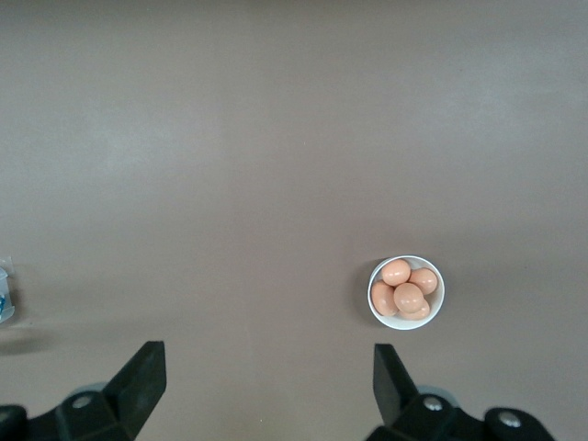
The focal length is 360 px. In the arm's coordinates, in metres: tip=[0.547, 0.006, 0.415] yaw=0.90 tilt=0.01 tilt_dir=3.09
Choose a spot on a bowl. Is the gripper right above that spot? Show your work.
Bowl: pixel (395, 322)
Going straight down, the gripper lands at: (288, 231)
Gap right in the picture: about 0.165 m
Gap up in the picture: about -0.137 m
Picture right, in the arm's axes = (cos(yaw), sin(yaw)) = (cos(0.90), sin(0.90)) = (0.622, 0.783)
Picture up, in the arm's axes = (-sin(yaw), cos(yaw)) = (-0.783, 0.622)
Move = gap right * picture right + gap up * picture up = 0.165 * (0.622, 0.783) + (-0.137) * (-0.783, 0.622) = (0.210, 0.044) m
Target = tip + move = (0.547, 0.006) + (0.210, 0.044) = (0.757, 0.050) m
Length of the move = sqrt(0.210^2 + 0.044^2) = 0.215 m
Lined up (within 0.02 m)? 0.215 >= 0.02, so no
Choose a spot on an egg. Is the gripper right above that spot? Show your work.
Egg: pixel (395, 271)
Going straight down, the gripper lands at: (288, 231)
Gap right in the picture: about 0.162 m
Gap up in the picture: about -0.056 m
Picture right, in the arm's axes = (cos(yaw), sin(yaw)) = (cos(0.90), sin(0.90)) = (0.622, 0.783)
Picture up, in the arm's axes = (-sin(yaw), cos(yaw)) = (-0.783, 0.622)
Move = gap right * picture right + gap up * picture up = 0.162 * (0.622, 0.783) + (-0.056) * (-0.783, 0.622) = (0.145, 0.092) m
Target = tip + move = (0.547, 0.006) + (0.145, 0.092) = (0.692, 0.098) m
Length of the move = sqrt(0.145^2 + 0.092^2) = 0.172 m
Lined up (within 0.02 m)? 0.172 >= 0.02, so no
